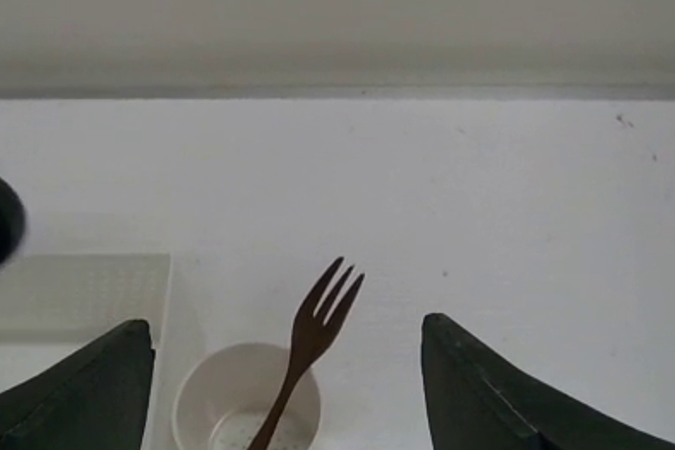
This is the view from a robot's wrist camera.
Input: Seen through the back of a slide of this image, which side holds the round cup at (225, 401), right or left?
Output: right
Input: Sweeping your gaze up the frame from its lower edge, which would you notice first, the brown fork at (316, 325) or the round cup at (225, 401)?
Output: the round cup
Input: With y measured upward from the image's bottom edge, is the y of the round cup at (225, 401) greater than the y of the brown fork at (316, 325)?
Output: no
Input: Which way should the round cup at (225, 401) slide to get farther from the centre of the photo, left or right?
Output: left
